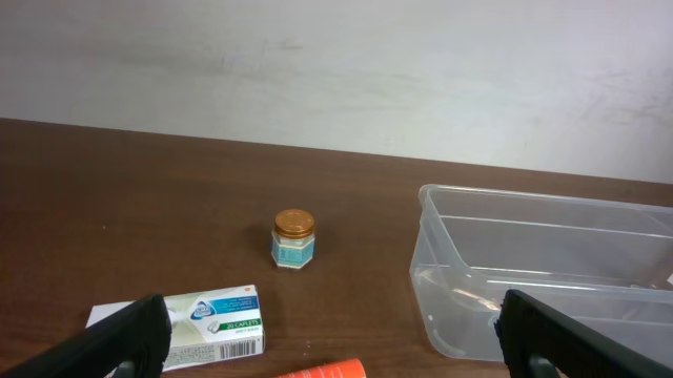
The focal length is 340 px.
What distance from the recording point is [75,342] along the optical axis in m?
0.066

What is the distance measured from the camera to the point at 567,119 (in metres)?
0.630

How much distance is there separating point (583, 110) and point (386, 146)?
368mm

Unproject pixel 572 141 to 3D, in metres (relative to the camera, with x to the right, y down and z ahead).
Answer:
(0.452, -0.094, 0.652)

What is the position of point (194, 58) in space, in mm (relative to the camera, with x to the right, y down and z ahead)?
(-234, -214, 551)

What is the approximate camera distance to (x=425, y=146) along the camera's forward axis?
2.120 ft

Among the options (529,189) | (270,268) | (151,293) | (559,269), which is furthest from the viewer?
(529,189)

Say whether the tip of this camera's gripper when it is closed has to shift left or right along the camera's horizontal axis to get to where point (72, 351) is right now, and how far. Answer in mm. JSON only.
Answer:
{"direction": "left", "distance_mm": 49}

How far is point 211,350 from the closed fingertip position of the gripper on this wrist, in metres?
0.195

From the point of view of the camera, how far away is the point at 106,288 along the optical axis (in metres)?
0.305

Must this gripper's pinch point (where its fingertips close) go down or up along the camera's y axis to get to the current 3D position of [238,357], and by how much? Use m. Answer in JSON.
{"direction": "down", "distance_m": 0.095}

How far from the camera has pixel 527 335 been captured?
82 mm

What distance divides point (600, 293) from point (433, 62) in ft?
1.443

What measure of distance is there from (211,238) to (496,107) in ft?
1.731

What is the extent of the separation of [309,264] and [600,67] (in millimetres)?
610

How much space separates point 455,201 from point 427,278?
8.1 cm

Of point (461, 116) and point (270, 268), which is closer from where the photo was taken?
point (270, 268)

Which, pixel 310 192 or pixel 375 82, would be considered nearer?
pixel 310 192

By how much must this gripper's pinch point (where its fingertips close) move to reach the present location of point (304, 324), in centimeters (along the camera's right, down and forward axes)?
(-2.8, 8.4, 20.2)

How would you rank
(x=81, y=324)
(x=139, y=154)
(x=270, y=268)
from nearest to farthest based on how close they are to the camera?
(x=81, y=324), (x=270, y=268), (x=139, y=154)

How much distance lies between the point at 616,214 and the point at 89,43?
0.749m

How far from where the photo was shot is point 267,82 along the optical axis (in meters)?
0.575

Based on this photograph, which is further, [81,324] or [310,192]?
[310,192]

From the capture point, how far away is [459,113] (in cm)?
61.7

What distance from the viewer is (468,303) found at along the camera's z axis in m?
0.247

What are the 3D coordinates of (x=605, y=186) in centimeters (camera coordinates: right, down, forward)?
(51.1, -0.7, 64.6)

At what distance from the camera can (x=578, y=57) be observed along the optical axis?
22.69 inches
